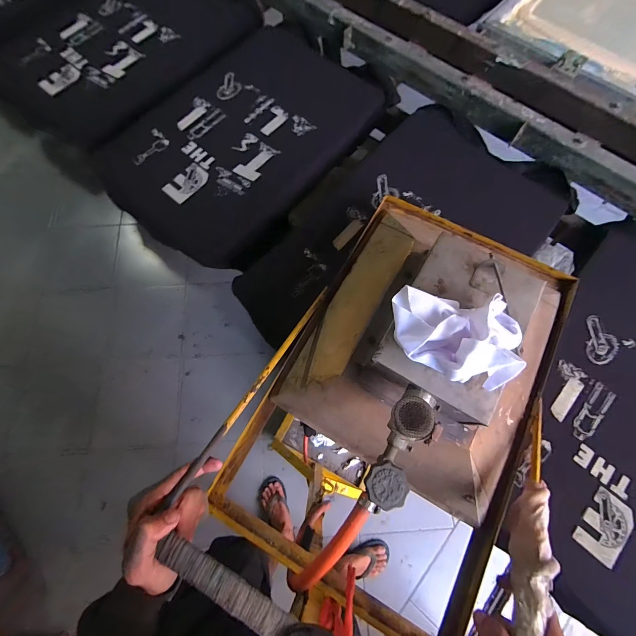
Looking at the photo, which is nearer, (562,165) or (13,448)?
(562,165)

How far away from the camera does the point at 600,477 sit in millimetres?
470

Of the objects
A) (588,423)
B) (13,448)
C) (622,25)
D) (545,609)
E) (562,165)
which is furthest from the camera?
(13,448)

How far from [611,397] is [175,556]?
26.73 inches

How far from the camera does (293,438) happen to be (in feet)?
4.209

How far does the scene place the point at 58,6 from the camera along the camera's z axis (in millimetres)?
836

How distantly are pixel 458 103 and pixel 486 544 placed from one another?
2.775 ft

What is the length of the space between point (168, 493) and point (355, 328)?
0.308 metres

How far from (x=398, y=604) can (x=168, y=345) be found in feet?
4.759

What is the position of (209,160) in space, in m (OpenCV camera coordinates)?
(-0.242, -0.350, 0.659)

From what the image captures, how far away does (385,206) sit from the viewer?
0.573 metres

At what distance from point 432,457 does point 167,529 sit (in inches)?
12.62

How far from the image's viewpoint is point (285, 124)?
680mm

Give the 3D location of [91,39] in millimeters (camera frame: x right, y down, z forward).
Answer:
(-580, -713, 758)

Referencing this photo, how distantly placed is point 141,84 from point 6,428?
1.538 meters

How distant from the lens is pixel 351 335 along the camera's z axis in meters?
0.451

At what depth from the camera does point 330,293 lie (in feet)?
1.694

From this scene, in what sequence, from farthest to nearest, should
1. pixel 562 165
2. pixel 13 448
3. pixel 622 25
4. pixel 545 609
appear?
pixel 13 448
pixel 622 25
pixel 562 165
pixel 545 609

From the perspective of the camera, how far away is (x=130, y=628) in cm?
29.6

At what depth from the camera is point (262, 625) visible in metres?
0.263

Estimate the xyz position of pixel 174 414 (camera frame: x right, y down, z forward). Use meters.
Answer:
(-0.699, 0.470, 1.439)

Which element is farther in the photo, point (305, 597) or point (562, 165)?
point (562, 165)

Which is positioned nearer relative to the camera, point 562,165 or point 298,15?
point 562,165
